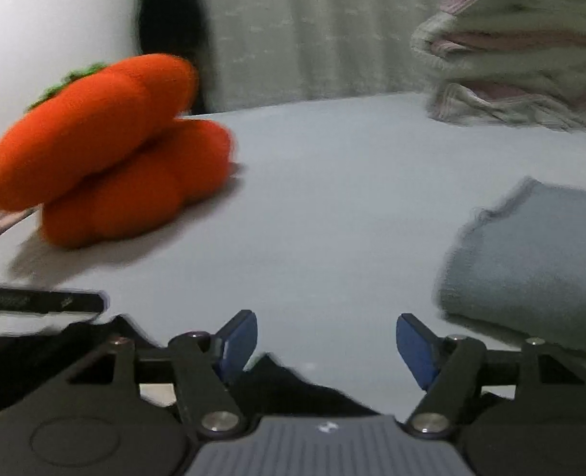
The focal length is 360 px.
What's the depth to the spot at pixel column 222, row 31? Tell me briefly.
225.3 cm.
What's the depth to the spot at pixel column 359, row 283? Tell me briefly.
28.5 cm.
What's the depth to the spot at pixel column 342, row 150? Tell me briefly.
63.3 cm.
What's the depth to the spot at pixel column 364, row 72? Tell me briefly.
203.4 cm.
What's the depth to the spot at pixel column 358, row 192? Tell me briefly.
45.2 cm.
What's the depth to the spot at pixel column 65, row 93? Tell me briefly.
37.3 cm.
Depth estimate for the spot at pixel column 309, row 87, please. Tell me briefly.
Roughly 222.7 cm.
